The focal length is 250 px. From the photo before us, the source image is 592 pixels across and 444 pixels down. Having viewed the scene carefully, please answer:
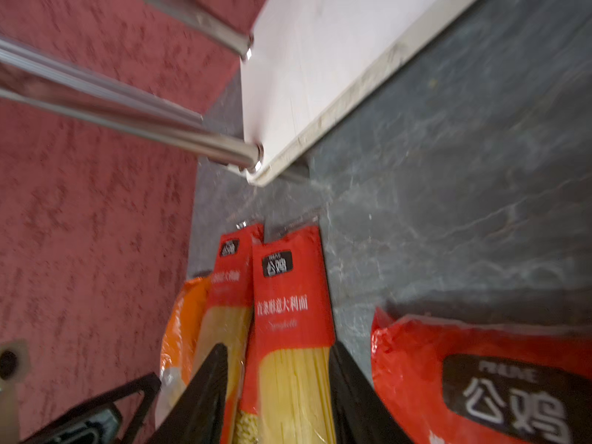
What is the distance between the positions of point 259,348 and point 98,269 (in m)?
0.479

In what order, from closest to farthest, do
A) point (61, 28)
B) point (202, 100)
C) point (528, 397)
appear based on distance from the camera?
point (528, 397)
point (61, 28)
point (202, 100)

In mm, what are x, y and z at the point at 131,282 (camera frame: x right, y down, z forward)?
(-387, 131, 556)

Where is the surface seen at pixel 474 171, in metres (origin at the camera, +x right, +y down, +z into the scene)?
(0.111, -0.030, 0.168)

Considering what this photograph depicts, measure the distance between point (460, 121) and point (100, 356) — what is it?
699 mm

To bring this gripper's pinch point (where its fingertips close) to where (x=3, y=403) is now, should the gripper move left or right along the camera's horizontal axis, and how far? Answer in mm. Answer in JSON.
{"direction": "left", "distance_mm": 210}

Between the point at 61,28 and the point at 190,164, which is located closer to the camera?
the point at 61,28

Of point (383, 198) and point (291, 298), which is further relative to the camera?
point (291, 298)

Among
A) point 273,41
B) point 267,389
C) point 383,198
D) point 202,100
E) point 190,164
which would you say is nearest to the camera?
point 383,198

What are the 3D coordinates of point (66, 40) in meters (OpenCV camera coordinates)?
(-0.467, -0.344, 0.456)

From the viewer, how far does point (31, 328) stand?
43.6cm

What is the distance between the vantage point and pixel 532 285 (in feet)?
0.467

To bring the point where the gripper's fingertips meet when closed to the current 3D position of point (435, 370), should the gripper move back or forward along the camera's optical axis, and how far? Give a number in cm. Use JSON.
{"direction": "forward", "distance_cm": 4.0}

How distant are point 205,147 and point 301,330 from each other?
175 mm

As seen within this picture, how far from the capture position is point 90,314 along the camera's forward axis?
49.7 centimetres

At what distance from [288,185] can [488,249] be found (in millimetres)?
209

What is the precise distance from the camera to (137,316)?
1.819 feet

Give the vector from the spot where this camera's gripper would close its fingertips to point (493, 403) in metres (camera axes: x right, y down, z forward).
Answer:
(0.092, 0.023, 0.019)

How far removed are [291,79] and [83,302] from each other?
0.591 metres

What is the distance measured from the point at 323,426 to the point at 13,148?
27.81 inches

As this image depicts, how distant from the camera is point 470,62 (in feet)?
0.581

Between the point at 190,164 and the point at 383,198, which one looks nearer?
the point at 383,198

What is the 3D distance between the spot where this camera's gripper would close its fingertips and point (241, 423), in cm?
22.2

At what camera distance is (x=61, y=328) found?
0.464 metres

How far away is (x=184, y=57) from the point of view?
51.4cm

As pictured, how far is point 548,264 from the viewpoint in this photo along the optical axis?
139 millimetres

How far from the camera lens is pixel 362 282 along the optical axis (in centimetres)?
21.8
